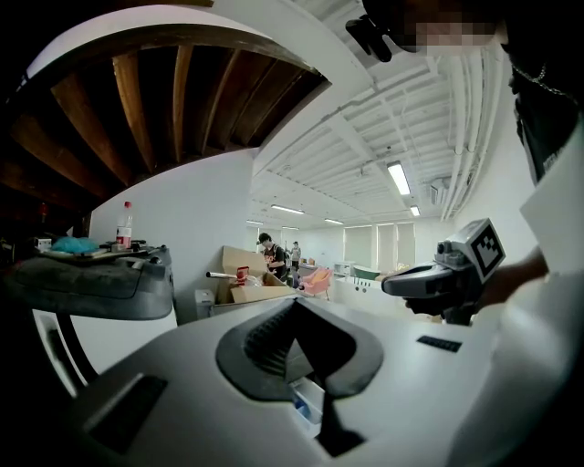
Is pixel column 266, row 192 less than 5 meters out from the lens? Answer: yes
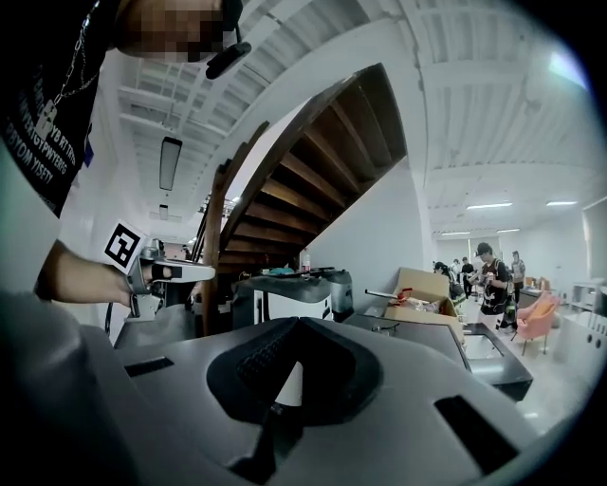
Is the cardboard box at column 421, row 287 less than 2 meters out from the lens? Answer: yes
